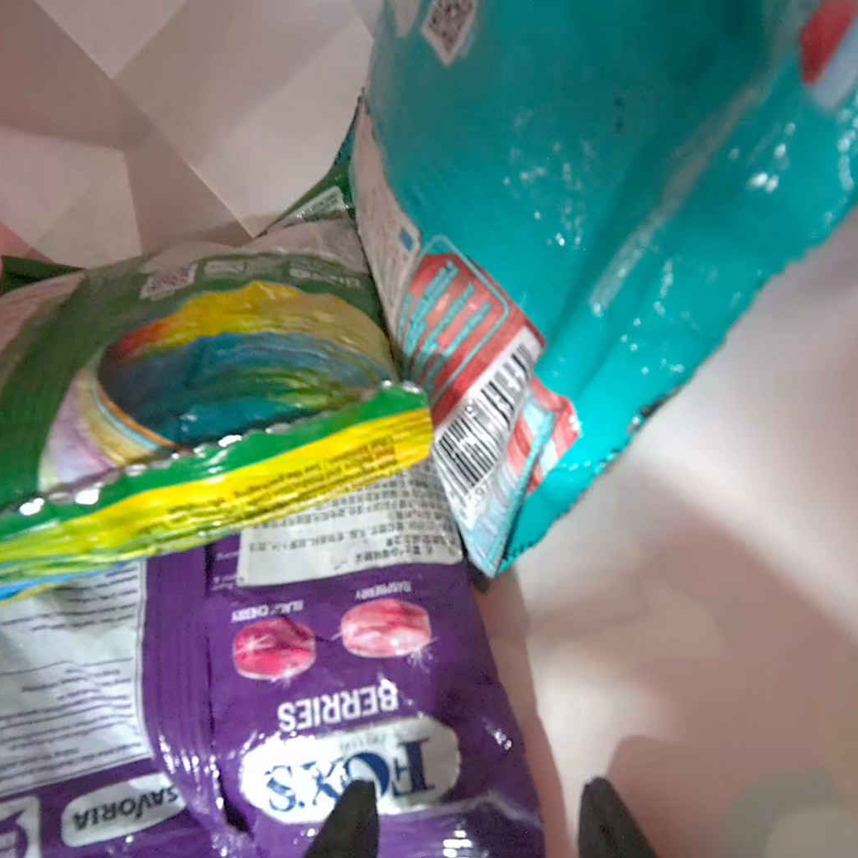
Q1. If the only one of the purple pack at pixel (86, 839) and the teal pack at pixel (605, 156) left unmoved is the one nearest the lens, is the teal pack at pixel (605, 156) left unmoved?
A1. yes

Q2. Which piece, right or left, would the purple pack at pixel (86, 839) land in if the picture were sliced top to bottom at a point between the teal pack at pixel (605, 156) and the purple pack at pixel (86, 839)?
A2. left

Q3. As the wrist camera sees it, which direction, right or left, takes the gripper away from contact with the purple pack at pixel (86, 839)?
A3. right

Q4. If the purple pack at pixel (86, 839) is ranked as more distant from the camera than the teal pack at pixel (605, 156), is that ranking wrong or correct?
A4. correct

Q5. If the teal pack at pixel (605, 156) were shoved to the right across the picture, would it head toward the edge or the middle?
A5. the edge

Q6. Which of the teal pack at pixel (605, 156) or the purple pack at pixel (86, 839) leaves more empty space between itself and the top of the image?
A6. the purple pack

